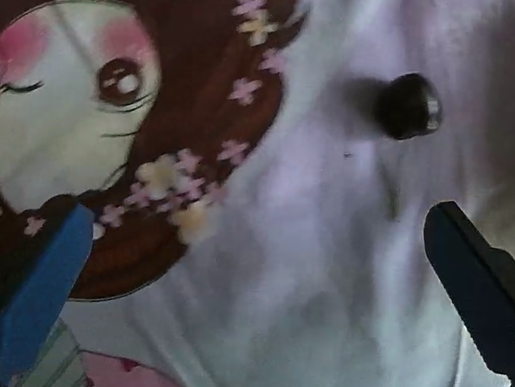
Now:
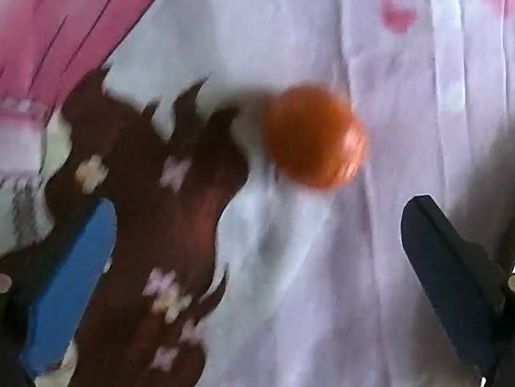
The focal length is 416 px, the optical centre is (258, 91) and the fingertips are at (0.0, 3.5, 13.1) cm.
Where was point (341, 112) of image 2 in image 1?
out of view
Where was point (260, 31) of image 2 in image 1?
out of view
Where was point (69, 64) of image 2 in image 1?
out of view
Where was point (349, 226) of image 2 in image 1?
out of view
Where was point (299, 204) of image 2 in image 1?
out of view
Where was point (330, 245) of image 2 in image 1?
[399, 2]
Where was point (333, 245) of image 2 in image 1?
[401, 2]
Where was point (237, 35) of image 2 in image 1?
out of view
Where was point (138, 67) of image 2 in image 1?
out of view
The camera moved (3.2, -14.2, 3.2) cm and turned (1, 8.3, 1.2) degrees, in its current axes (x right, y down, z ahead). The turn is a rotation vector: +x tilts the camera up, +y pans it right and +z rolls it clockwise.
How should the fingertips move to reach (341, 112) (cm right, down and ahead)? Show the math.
Same point in image 1: out of view, so can't triangulate
Depth: about 15.3 cm
Right of the camera = (x - centre x) * depth / focal length = (341 - 258) * 15.3 / 416 = 3.1 cm
Down from the camera = (y - centre y) * depth / focal length = (112 - 91) * 15.3 / 416 = 0.8 cm
Offset = (right, down, depth) - fingertips = (3.1, 0.8, 15.3) - (0.0, 3.5, 13.1) = (3.1, -2.7, 2.2) cm
Between the fingers? no
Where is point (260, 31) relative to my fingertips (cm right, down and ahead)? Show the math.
Same point in image 1: out of view, so can't triangulate
Depth: about 17.1 cm
Right of the camera = (x - centre x) * depth / focal length = (260 - 258) * 17.1 / 416 = 0.1 cm
Down from the camera = (y - centre y) * depth / focal length = (31 - 91) * 17.1 / 416 = -2.5 cm
Offset = (right, down, depth) - fingertips = (0.1, -2.5, 17.1) - (0.0, 3.5, 13.1) = (0.1, -6.0, 4.0) cm
Between the fingers? no
